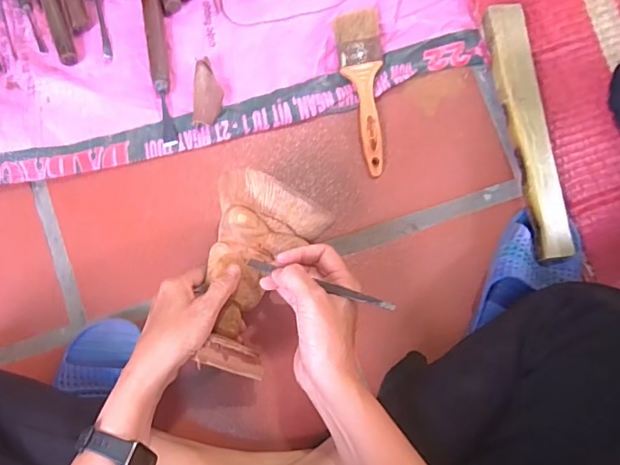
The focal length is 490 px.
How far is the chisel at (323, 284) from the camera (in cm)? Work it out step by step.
Opposite edges: (247, 264), (394, 305)
Actual size parallel to the image plane ≈ 13.2 cm
Size in pixels = sqrt((394 - 247)^2 + (305 - 264)^2) = 153 px
Depth = focal length * actual size / size in pixels = 490 * 13.2 / 153 = 42.3 cm
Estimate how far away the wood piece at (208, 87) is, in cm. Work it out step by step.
Opposite edges: (207, 59), (206, 125)
Actual size parallel to the image plane ≈ 7.3 cm
Size in pixels = sqrt((207 - 206)^2 + (125 - 59)^2) = 66 px
Depth = focal length * actual size / size in pixels = 490 * 7.3 / 66 = 54.2 cm
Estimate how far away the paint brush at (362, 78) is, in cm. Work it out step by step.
Opposite edges: (355, 10), (376, 177)
Actual size parallel to the image plane ≈ 18.5 cm
Size in pixels = sqrt((376 - 355)^2 + (177 - 10)^2) = 168 px
Depth = focal length * actual size / size in pixels = 490 * 18.5 / 168 = 54.0 cm
